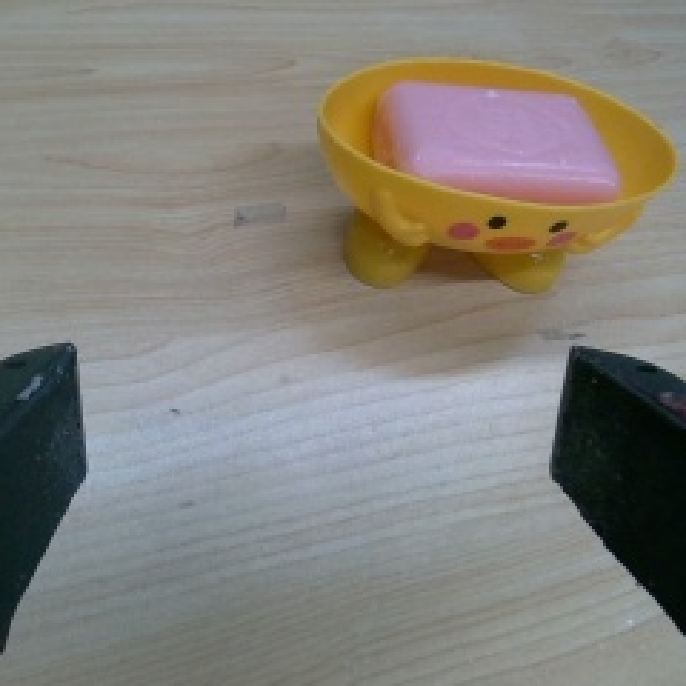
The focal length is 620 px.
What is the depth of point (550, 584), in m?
0.184
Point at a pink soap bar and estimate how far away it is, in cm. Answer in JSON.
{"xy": [493, 141], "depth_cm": 20.5}
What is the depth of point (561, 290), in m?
0.250
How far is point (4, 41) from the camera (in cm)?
28.7
